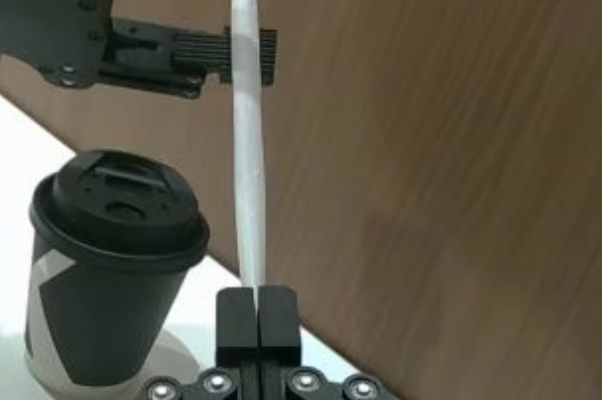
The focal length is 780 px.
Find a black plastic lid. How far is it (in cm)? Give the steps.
Location: (115, 208)
Edges: (33, 193), (208, 228)
Size in pixels = sqrt((208 - 33)^2 + (228 - 193)^2) = 178 px
True size: about 8.8 cm
Depth = focal length * true size / size in pixels = 780 * 8.8 / 178 = 38.6 cm
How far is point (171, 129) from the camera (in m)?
0.58
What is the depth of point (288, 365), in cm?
14.6
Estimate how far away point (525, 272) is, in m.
0.42
